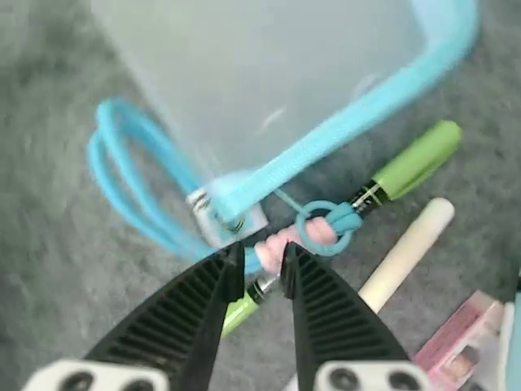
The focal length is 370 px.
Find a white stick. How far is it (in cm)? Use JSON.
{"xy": [422, 234], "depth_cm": 16.5}
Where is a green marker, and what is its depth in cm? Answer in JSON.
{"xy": [413, 166], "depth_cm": 15.7}
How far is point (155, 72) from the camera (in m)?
0.164
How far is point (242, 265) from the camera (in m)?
0.124
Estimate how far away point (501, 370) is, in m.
0.163
